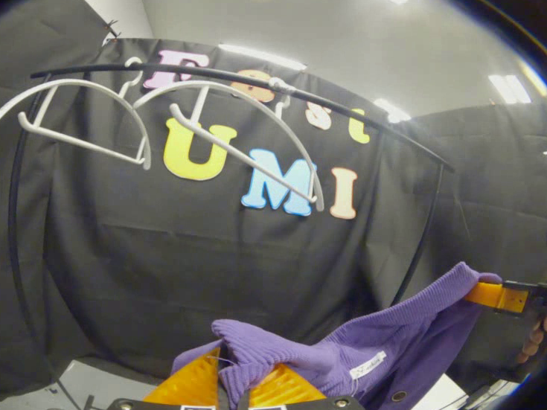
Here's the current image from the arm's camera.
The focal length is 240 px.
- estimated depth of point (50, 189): 65.7 centimetres
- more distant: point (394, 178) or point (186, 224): point (394, 178)
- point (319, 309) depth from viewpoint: 128.5 centimetres
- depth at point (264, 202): 112.2 centimetres
